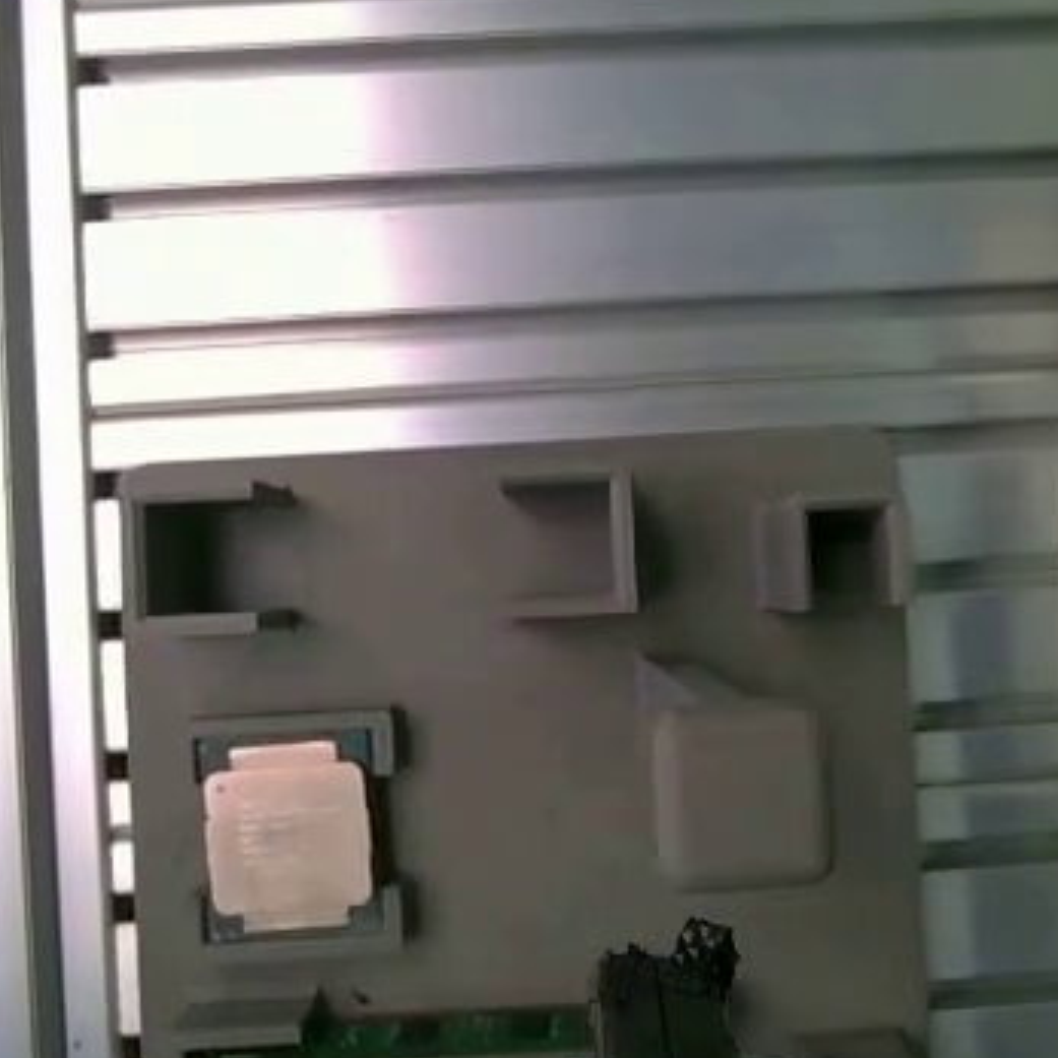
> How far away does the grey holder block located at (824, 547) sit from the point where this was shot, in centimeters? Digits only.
33.3
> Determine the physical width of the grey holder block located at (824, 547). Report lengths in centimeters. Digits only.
4.0
